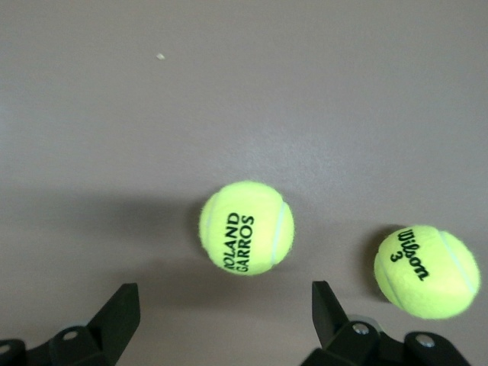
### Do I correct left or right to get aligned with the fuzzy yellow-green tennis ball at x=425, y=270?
right

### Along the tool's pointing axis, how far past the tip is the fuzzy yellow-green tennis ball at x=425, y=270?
roughly 34 mm

